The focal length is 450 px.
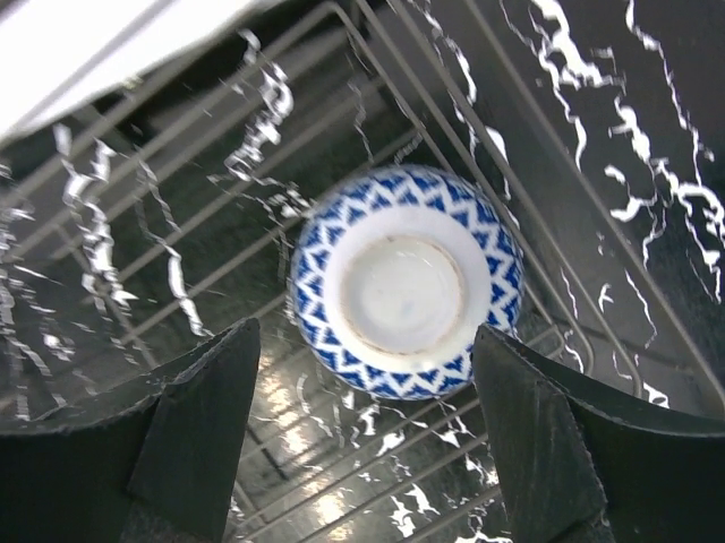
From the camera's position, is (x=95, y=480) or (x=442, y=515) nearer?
(x=95, y=480)

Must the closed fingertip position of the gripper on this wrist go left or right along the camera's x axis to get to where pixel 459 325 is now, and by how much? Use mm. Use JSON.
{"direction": "right", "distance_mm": 37}

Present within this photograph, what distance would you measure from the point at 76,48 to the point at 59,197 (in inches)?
4.07

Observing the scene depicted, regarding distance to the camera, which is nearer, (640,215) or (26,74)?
(26,74)

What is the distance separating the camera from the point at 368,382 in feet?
0.619

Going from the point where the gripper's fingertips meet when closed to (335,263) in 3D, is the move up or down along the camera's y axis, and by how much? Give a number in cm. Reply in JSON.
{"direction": "up", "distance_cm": 2.5}

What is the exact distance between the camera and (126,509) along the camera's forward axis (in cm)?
7.0

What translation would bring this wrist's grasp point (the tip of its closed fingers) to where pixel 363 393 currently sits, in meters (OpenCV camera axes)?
(0.000, 0.049, 0.109)

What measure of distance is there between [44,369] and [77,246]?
8.2cm

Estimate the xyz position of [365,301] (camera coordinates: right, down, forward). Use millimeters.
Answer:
(-1, 10, 177)

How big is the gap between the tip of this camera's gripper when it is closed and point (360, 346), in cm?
3.4

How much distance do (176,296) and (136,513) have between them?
0.208 m

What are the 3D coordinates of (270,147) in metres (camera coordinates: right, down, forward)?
(-0.055, -0.073, 0.251)

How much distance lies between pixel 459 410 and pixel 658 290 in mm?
127

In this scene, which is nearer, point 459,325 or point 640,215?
point 459,325

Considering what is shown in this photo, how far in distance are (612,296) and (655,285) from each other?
0.023 metres

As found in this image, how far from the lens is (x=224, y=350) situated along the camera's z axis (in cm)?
11.6

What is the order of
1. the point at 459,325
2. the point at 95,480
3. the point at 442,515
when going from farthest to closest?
the point at 442,515, the point at 459,325, the point at 95,480

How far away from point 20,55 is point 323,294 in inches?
6.73

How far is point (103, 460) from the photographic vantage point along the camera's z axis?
0.209 feet

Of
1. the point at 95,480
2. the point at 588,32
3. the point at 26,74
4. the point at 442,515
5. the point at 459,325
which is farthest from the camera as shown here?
the point at 442,515

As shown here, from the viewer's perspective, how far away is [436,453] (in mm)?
258

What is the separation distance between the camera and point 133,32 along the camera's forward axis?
199 mm

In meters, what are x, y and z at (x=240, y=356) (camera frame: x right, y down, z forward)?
(-0.036, 0.023, 0.128)

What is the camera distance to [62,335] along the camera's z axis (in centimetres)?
27.3

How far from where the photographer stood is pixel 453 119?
24.1 cm

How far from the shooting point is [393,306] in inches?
6.87
